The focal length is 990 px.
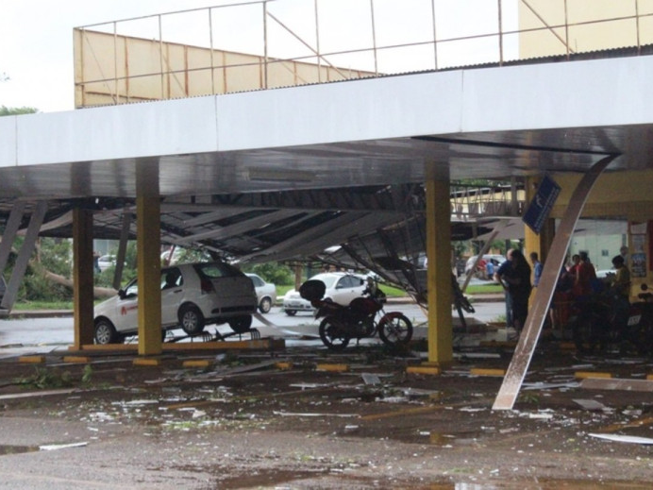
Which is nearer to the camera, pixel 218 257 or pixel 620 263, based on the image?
pixel 620 263

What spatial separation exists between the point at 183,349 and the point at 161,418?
8.92 m

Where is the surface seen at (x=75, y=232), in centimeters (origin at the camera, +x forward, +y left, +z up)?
(2038, 514, 25)

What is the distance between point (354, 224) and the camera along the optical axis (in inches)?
839

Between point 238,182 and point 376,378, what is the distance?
15.5 ft

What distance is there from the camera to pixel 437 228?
561 inches

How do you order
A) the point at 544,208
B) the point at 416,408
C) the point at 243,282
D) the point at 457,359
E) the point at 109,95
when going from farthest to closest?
the point at 243,282 > the point at 109,95 > the point at 457,359 > the point at 544,208 > the point at 416,408

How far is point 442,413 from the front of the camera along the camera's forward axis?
9.97 meters

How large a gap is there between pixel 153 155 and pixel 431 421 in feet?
15.8

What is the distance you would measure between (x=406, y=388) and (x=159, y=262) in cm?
697

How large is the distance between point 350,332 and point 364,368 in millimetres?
3620

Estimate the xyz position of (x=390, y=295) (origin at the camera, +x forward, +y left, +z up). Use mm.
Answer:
(44272, -2852, -2239)

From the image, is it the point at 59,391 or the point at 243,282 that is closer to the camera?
the point at 59,391

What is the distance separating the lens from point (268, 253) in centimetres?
2328

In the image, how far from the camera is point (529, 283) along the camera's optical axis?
732 inches

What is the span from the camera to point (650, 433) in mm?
8425

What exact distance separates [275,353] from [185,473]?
10614 mm

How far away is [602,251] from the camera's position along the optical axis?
22199 mm

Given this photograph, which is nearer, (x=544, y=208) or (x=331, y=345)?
(x=544, y=208)

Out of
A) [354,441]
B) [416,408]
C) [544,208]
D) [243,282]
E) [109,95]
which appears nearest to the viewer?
[354,441]

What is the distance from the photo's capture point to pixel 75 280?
20.4m

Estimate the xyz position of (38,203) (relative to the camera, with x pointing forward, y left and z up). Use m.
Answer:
(18.78, 5.44, 0.78)

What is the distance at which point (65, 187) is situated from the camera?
54.0 feet
